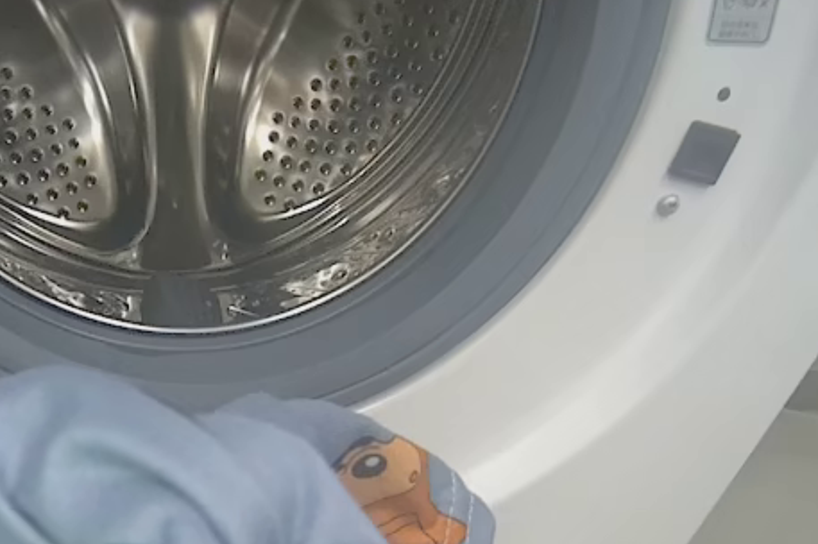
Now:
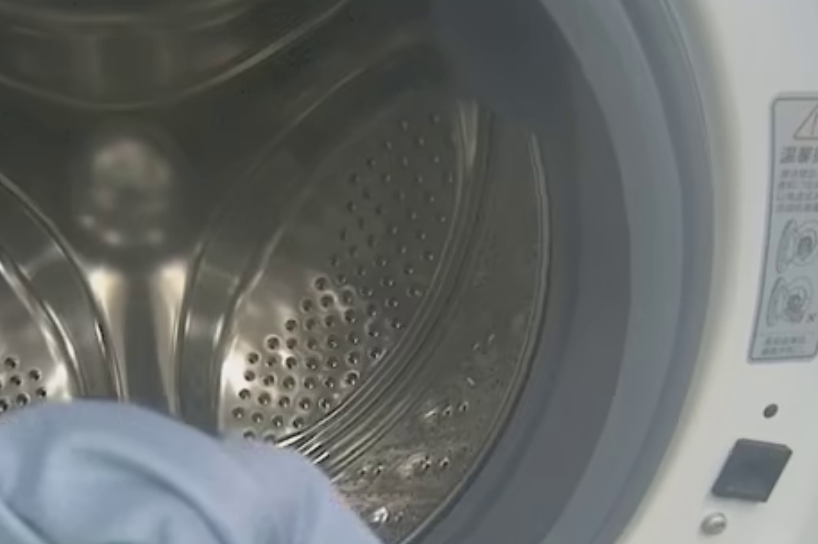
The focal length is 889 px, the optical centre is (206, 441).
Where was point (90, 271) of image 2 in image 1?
[126, 14]
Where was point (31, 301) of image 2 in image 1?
[68, 44]
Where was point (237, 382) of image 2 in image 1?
[261, 142]
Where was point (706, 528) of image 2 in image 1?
[660, 210]
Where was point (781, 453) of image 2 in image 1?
[730, 137]
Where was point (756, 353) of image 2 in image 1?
[713, 35]
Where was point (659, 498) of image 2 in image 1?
[620, 178]
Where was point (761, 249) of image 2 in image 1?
out of view
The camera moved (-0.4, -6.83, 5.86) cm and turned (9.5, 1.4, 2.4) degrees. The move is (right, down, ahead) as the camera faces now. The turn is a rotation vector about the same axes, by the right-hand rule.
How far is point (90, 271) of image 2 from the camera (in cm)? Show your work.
Same point in image 1: (126, 14)
Lens distortion: small
With the camera's turn undone = (126, 14) rotated by (-9.5, -1.4, -2.4) degrees = (96, 186)
Parallax in y = 186 - 271 = -85 px
Pixels from centre = 186 - 441 = -255 px
Depth = (focal length · move down - pixels from centre · move ahead) / parallax = (889 · (-6.83) - (-255) · 5.86) / (-85) = (-6071.87 - (-1494.3)) / (-85) = -4577.57 / (-85) = 53.9 cm
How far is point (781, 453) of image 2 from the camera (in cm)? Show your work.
Same point in image 1: (730, 137)
Lens distortion: too large to triangulate
Depth ≈ 28.0 cm
